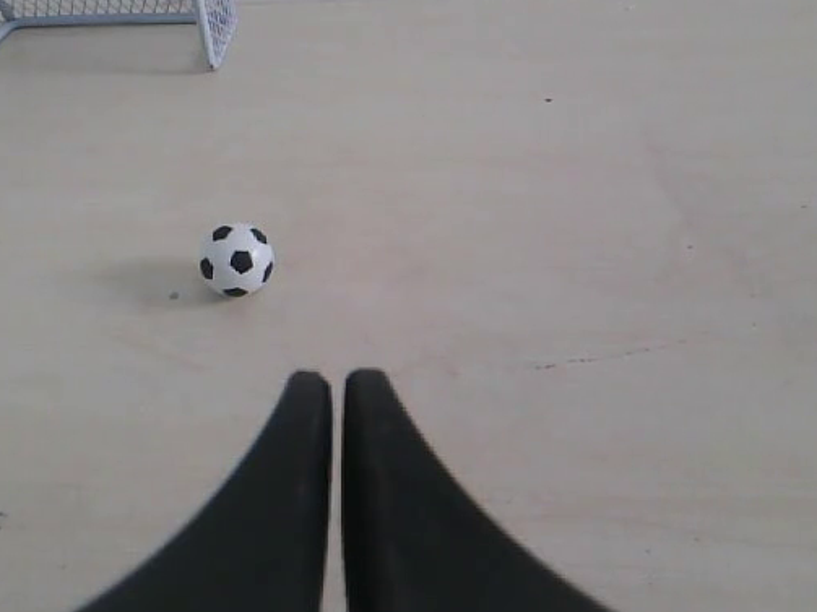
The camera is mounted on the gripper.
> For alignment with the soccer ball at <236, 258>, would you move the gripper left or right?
Hmm, left.
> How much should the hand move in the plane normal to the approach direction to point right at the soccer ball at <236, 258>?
Move 4.6 cm left and 7.7 cm down.
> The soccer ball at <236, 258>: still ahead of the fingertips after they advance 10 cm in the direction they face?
Yes
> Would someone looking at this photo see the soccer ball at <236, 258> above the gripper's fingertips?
Yes.
